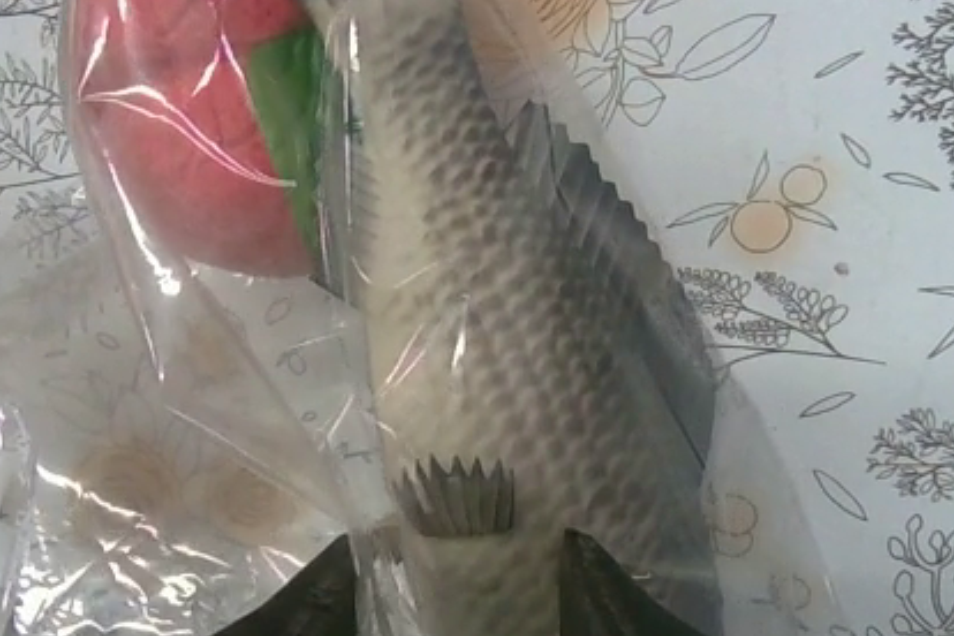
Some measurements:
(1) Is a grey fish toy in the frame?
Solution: Yes
